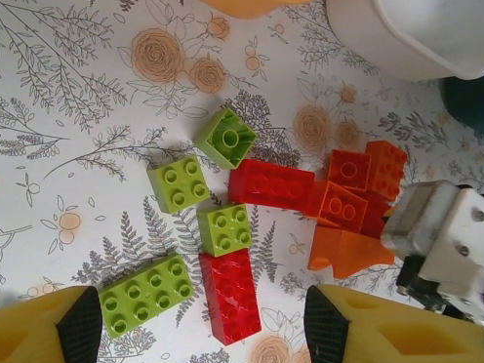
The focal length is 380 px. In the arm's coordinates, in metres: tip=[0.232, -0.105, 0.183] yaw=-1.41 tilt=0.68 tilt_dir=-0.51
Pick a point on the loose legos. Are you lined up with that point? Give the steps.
Loose legos: at (270, 184)
Where the gripper would land if lowered straight down: (85, 233)
Offset right in the picture ≈ 0.130 m
Offset up in the picture ≈ 0.029 m
Picture right, in the arm's axes = (cos(yaw), sin(yaw)) = (cos(-1.41), sin(-1.41)) = (0.160, -0.987)
Picture up, in the arm's axes = (-sin(yaw), cos(yaw)) = (0.987, 0.160)
Move = offset right × picture right + offset up × picture up = 0.130 × (0.160, -0.987) + 0.029 × (0.987, 0.160) = (0.049, -0.124) m
Goal = tip + move = (0.232, -0.105) + (0.049, -0.124) = (0.281, -0.229) m
Distance to move = √(0.049² + (-0.124)²) = 0.133 m
Lined up (within 0.02 m)? 0.133 ≥ 0.02, so no
